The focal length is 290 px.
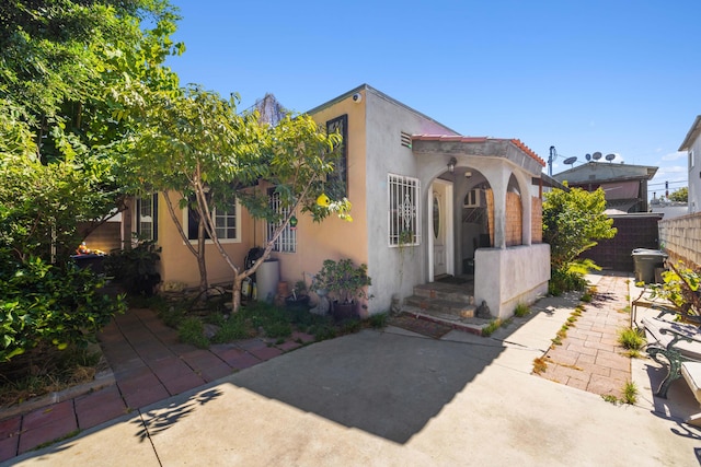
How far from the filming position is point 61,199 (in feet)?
12.2

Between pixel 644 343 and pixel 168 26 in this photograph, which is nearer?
pixel 644 343

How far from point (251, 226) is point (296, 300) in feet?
12.9

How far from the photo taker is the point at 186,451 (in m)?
2.52

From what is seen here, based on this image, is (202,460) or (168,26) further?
(168,26)

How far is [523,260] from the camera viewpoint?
671 centimetres

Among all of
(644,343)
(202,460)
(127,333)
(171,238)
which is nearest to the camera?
(202,460)

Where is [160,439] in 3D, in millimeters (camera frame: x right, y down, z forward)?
(-1730, 1875, 2682)

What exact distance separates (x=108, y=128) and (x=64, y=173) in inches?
204

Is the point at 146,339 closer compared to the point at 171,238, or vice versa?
the point at 146,339

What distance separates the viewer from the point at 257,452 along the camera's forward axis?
2.50 metres

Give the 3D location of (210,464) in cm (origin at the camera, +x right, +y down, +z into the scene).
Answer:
(-113, 186, 237)

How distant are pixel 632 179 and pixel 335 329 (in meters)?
25.8

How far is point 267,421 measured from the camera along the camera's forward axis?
9.56 ft

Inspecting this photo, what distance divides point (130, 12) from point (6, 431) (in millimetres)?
9823

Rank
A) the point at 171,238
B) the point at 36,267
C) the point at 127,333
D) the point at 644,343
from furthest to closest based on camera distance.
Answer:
the point at 171,238
the point at 127,333
the point at 644,343
the point at 36,267

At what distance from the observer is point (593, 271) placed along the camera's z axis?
1274 cm

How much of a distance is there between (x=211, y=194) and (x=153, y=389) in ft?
12.9

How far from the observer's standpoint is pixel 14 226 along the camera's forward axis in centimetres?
343

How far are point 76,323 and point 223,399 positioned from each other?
81.0 inches

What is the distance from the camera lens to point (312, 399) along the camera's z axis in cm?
329

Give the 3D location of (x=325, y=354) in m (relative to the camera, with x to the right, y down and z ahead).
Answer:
(-0.38, 1.87, 4.53)

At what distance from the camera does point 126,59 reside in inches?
298
